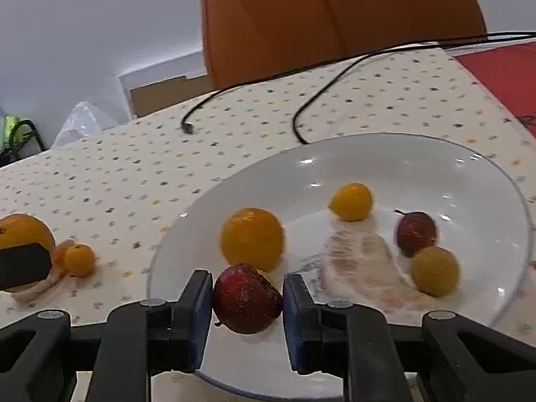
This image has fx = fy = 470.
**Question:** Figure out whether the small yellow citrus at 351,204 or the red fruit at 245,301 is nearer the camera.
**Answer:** The red fruit is closest.

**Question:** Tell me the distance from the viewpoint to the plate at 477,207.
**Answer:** Roughly 24.1cm.

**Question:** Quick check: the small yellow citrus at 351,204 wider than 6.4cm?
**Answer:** No.

